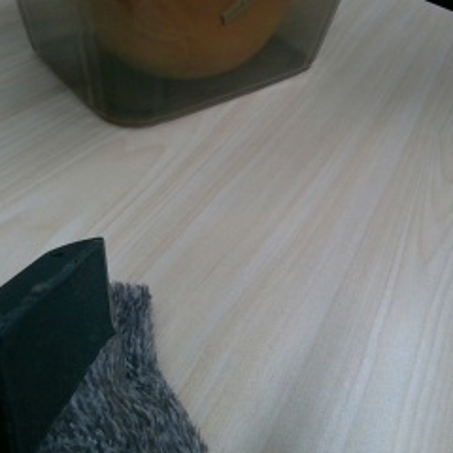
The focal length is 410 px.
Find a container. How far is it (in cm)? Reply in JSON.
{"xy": [155, 59], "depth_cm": 22.8}
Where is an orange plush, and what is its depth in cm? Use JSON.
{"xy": [180, 38], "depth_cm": 22.8}
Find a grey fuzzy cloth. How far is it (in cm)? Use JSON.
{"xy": [121, 416], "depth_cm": 13.9}
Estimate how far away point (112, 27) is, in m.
0.205
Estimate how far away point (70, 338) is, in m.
0.072
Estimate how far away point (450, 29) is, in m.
0.471
